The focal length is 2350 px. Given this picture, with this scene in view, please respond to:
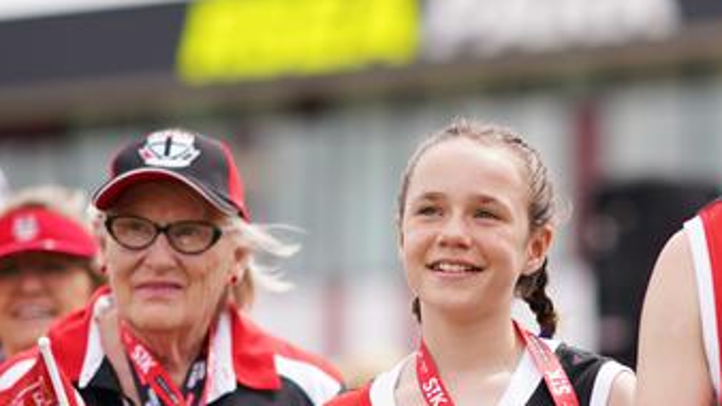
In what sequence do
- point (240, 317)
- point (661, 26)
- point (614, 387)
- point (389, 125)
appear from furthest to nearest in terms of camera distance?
point (389, 125)
point (661, 26)
point (240, 317)
point (614, 387)

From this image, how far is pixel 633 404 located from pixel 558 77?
2529 cm

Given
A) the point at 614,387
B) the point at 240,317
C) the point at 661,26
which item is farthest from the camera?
the point at 661,26

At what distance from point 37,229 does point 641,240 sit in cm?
800

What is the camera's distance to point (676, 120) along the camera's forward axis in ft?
94.0

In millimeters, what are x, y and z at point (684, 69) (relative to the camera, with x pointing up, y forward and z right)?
(1605, 28073, 3884)

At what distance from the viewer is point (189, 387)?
5.24m

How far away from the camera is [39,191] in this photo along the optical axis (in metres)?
6.40

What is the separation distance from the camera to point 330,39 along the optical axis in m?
27.6

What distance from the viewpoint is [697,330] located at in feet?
13.1

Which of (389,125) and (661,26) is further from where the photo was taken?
(389,125)

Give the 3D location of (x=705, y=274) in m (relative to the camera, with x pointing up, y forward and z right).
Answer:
(-0.12, 4.02, 0.59)

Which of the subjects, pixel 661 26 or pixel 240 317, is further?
pixel 661 26

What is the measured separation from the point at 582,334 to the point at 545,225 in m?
12.3

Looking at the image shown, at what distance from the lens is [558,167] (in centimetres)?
2939

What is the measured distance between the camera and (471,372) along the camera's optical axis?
4622mm

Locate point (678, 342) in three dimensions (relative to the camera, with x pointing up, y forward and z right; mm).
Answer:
(-239, 3996, 543)

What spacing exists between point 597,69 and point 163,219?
23.9 metres

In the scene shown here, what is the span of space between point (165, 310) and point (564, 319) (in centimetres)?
88

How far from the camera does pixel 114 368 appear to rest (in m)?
5.21

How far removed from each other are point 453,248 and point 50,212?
198 cm

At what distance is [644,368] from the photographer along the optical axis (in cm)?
404

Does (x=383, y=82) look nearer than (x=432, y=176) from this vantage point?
No
